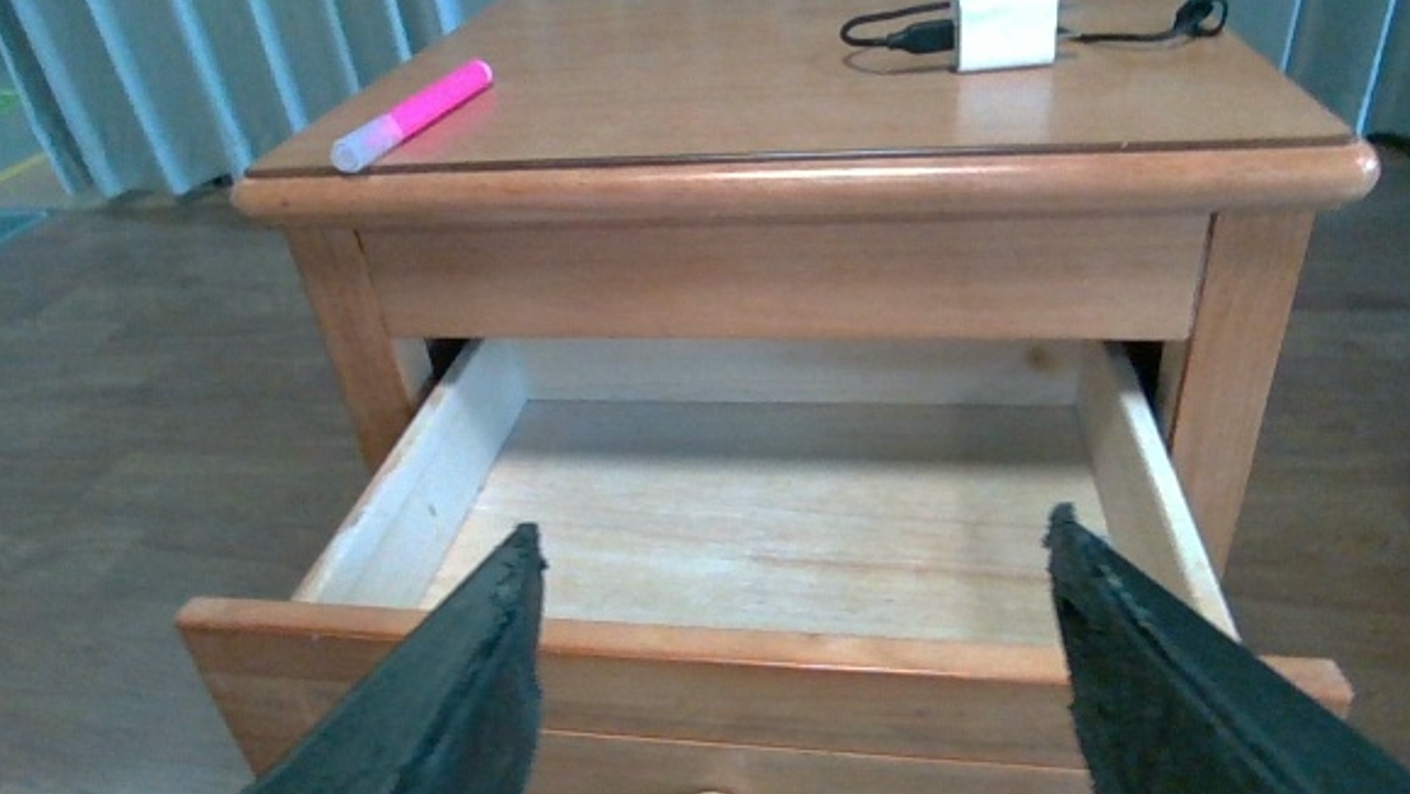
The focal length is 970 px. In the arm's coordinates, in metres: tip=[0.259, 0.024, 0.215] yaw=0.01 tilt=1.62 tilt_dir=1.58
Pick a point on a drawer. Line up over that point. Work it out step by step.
Drawer: pixel (770, 661)
Where the gripper would land: below the image
Error right in the image ≈ -0.002 m
Error up in the image ≈ 0.136 m
Image right, in the arm's axes = (cos(yaw), sin(yaw)) = (cos(0.01), sin(0.01)) = (1.000, 0.010)
Image up, in the arm's axes = (-sin(yaw), cos(yaw)) = (-0.010, 1.000)
Move = error right × image right + error up × image up = -0.002 × (1.000, 0.010) + 0.136 × (-0.010, 1.000) = (-0.003, 0.136) m
Target = tip + move = (0.259, 0.024) + (-0.003, 0.136) = (0.256, 0.160) m
Length of the move = √((-0.003)² + 0.136²) = 0.136 m
Lined up before moving (within 0.02 m)? 0.136 ≥ 0.02, so no
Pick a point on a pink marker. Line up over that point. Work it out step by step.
Pink marker: pixel (412, 115)
Where the gripper would land: below the image
Error right in the image ≈ -0.154 m
Error up in the image ≈ 0.388 m
Image right, in the arm's axes = (cos(yaw), sin(yaw)) = (cos(0.01), sin(0.01)) = (1.000, 0.010)
Image up, in the arm's axes = (-sin(yaw), cos(yaw)) = (-0.010, 1.000)
Move = error right × image right + error up × image up = -0.154 × (1.000, 0.010) + 0.388 × (-0.010, 1.000) = (-0.158, 0.386) m
Target = tip + move = (0.259, 0.024) + (-0.158, 0.386) = (0.101, 0.410) m
Length of the move = √((-0.158)² + 0.386²) = 0.417 m
Lined up before moving (within 0.02 m)? 0.417 ≥ 0.02, so no
